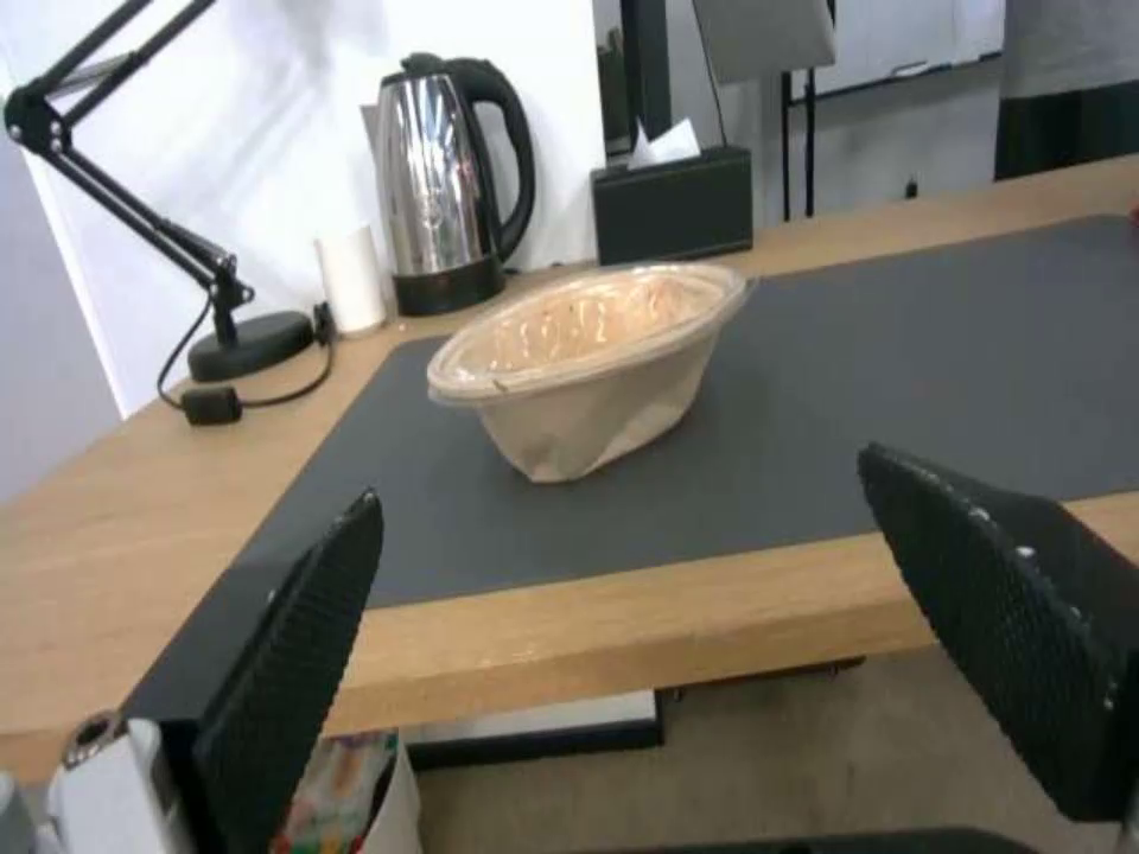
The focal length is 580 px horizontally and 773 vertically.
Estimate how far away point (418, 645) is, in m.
0.265
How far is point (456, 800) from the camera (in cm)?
124.1
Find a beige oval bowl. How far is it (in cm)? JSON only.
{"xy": [587, 365], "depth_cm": 29.2}
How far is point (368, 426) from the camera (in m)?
0.483
